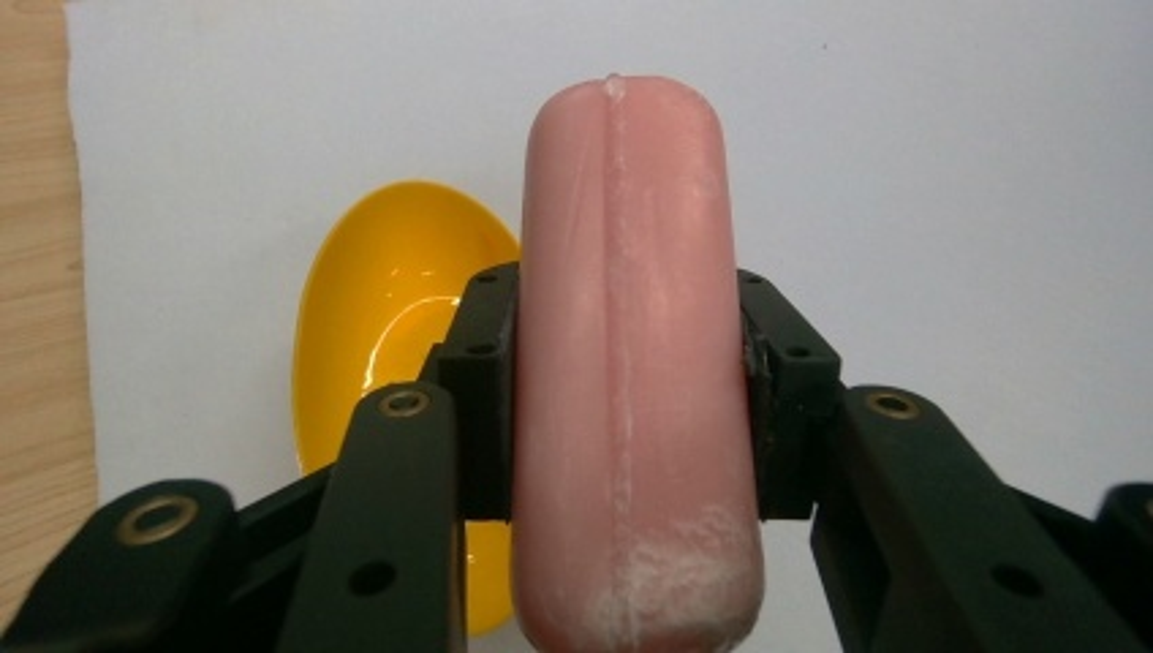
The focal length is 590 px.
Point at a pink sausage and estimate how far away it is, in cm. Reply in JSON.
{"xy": [637, 567], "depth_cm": 7.1}
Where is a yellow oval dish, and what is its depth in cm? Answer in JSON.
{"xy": [417, 238], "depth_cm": 18.7}
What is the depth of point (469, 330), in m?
0.09
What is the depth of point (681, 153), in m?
0.09
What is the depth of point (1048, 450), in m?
0.23
